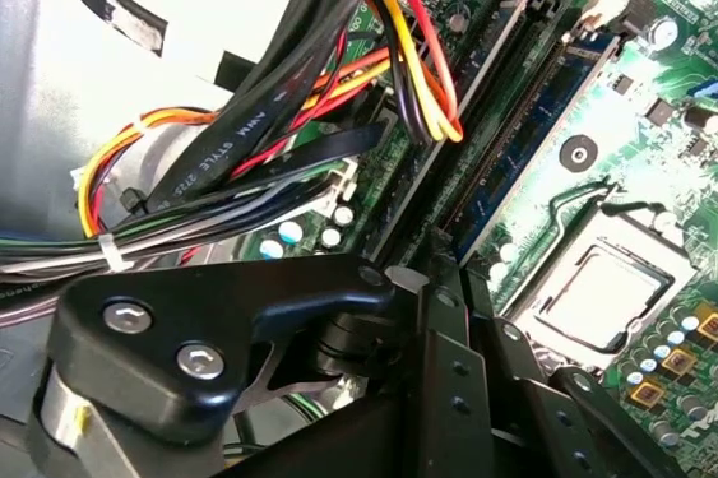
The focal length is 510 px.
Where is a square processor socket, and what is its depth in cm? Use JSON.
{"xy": [614, 274], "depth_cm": 17.5}
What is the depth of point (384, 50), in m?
0.11
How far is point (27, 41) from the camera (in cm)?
15.9
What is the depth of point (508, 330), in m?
0.12
